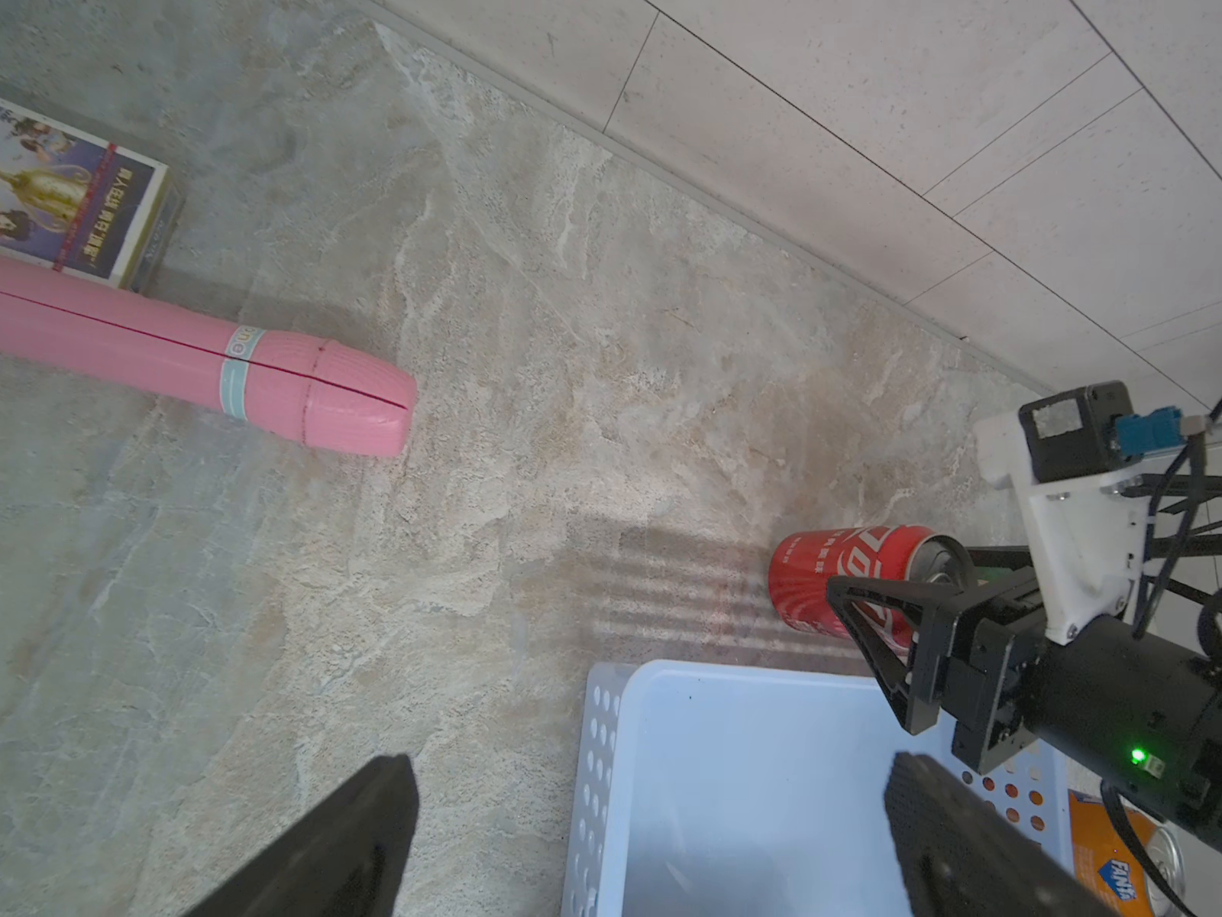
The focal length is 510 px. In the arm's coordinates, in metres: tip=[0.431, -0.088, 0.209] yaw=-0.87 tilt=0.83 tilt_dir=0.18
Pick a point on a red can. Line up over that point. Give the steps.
Red can: at (881, 552)
Spot straight below the gripper: (472, 670)
Error right in the image ≈ 0.186 m
Error up in the image ≈ 0.055 m
Image right, in the arm's axes = (cos(yaw), sin(yaw)) = (cos(-0.87), sin(-0.87)) = (0.645, -0.764)
Image up, in the arm's axes = (-sin(yaw), cos(yaw)) = (0.764, 0.645)
Move = error right × image right + error up × image up = 0.186 × (0.645, -0.764) + 0.055 × (0.764, 0.645) = (0.162, -0.107) m
New position = tip + move = (0.431, -0.088) + (0.162, -0.107) = (0.593, -0.195) m
Distance to move = √(0.162² + (-0.107)²) = 0.194 m
Lined up before moving (within 0.02 m)? 0.194 ≥ 0.02, so no
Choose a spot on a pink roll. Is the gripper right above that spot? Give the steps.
Pink roll: at (286, 380)
Spot straight below the gripper: (472, 670)
Error right in the image ≈ -0.088 m
Error up in the image ≈ 0.112 m
Image right, in the arm's axes = (cos(yaw), sin(yaw)) = (cos(-0.87), sin(-0.87)) = (0.645, -0.764)
Image up, in the arm's axes = (-sin(yaw), cos(yaw)) = (0.764, 0.645)
Move = error right × image right + error up × image up = -0.088 × (0.645, -0.764) + 0.112 × (0.764, 0.645) = (0.029, 0.139) m
New position = tip + move = (0.431, -0.088) + (0.029, 0.139) = (0.460, 0.051) m
Distance to move = √(0.029² + 0.139²) = 0.142 m
Lined up (within 0.02 m)? 0.142 ≥ 0.02, so no
